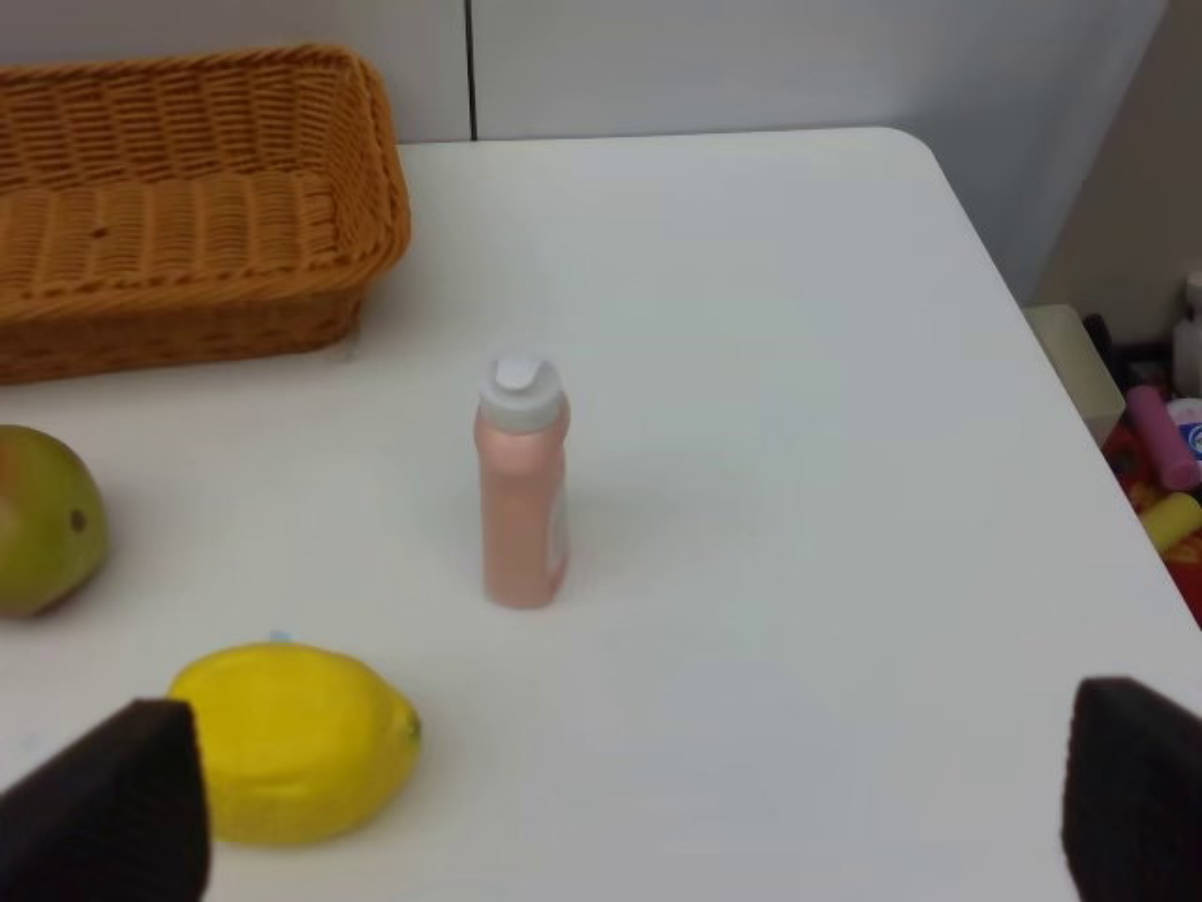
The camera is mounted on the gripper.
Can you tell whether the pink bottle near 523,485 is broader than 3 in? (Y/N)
N

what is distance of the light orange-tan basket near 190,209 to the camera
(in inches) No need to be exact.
24 in

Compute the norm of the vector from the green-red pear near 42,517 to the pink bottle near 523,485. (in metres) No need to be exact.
0.17 m

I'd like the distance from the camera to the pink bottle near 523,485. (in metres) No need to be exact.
0.41 m

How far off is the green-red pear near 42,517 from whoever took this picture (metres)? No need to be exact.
0.41 m

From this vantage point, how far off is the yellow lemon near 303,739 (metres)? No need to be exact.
0.35 m

